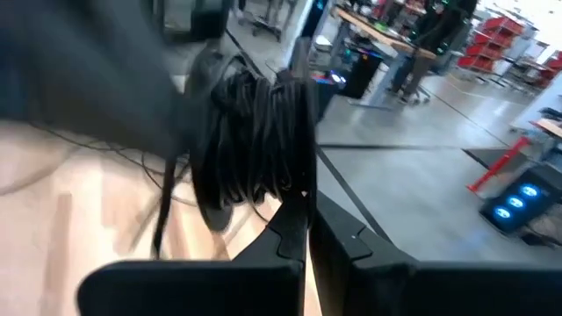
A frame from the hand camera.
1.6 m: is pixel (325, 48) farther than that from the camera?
yes
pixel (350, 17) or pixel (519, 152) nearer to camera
pixel (519, 152)
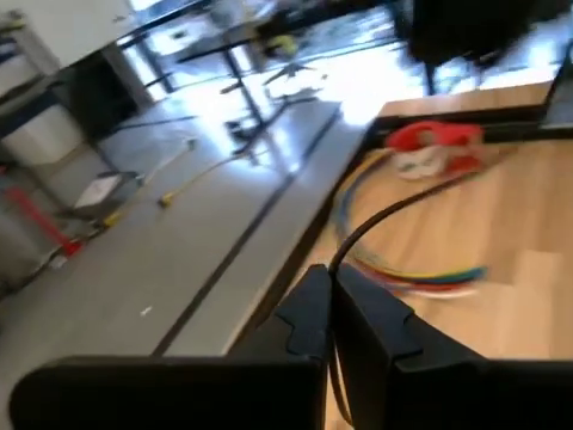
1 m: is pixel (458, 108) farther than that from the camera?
no
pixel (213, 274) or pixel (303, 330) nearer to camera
pixel (303, 330)
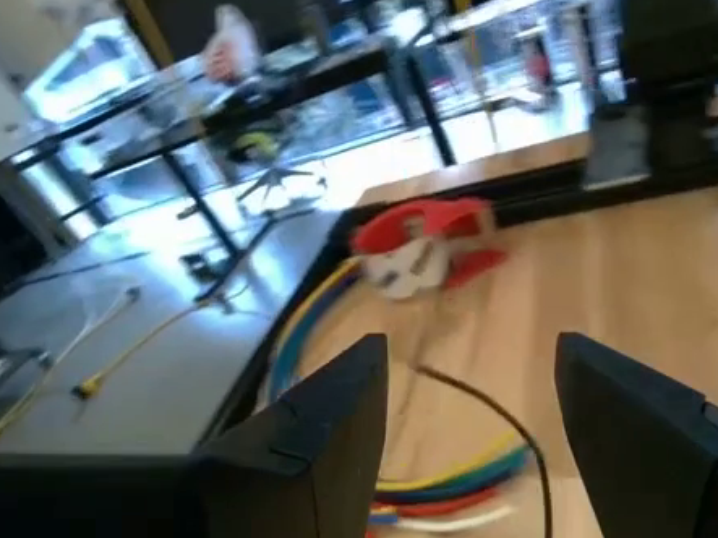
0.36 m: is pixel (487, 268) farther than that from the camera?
yes
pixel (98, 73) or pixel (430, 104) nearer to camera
pixel (430, 104)
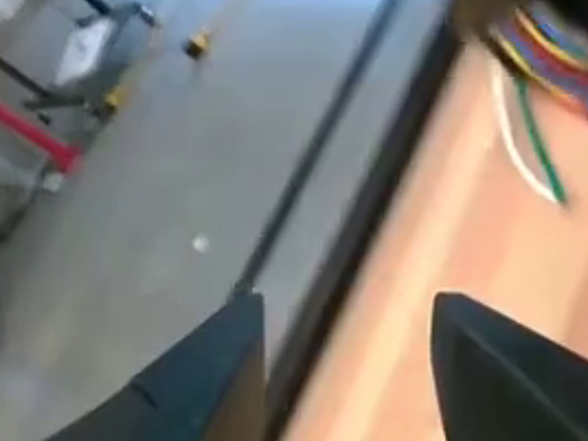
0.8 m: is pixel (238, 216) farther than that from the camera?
yes
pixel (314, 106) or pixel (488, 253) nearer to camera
pixel (488, 253)
